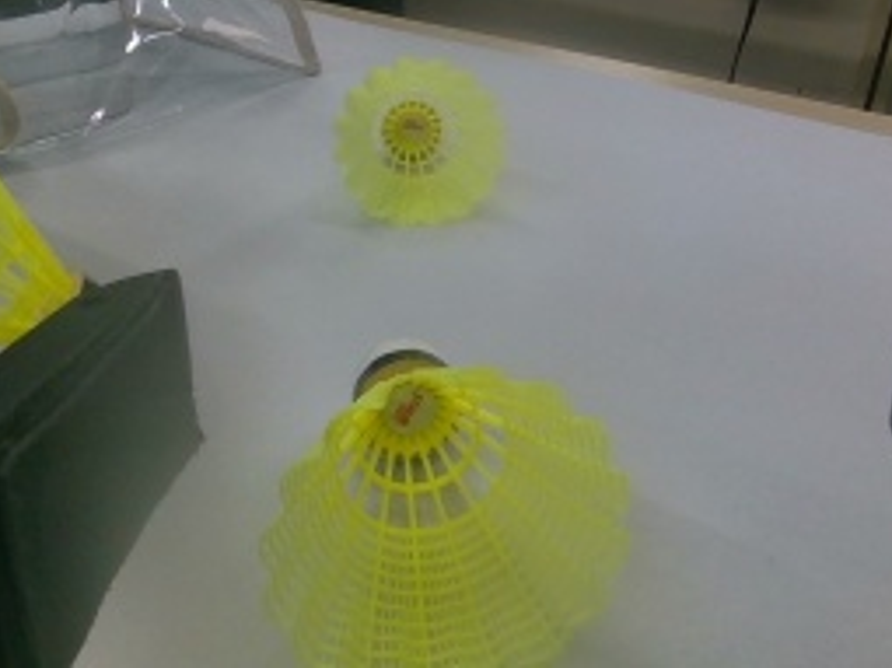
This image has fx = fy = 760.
[request] Quick check: width of the yellow shuttlecock at pixel [421, 148]? Use a full sentence.
[reply] The true width of the yellow shuttlecock at pixel [421, 148] is 2.5 inches.
[request] Camera-to-yellow shuttlecock at pixel [421, 148] range? Use a full sentence.
[reply] Seen from the camera, the yellow shuttlecock at pixel [421, 148] lies at a depth of 11.7 inches.
